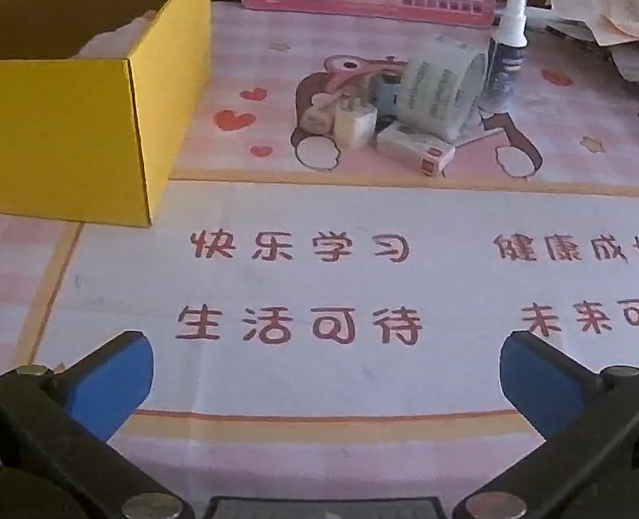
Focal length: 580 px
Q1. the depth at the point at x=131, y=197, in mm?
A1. around 349 millimeters

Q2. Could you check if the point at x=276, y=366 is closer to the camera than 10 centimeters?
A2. no

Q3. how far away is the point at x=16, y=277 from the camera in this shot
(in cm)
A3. around 32.7 centimeters

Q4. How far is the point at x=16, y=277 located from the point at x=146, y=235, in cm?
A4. around 8.8 centimeters

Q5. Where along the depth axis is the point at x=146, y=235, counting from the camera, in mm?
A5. around 364 millimeters

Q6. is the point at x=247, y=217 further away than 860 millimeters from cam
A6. no

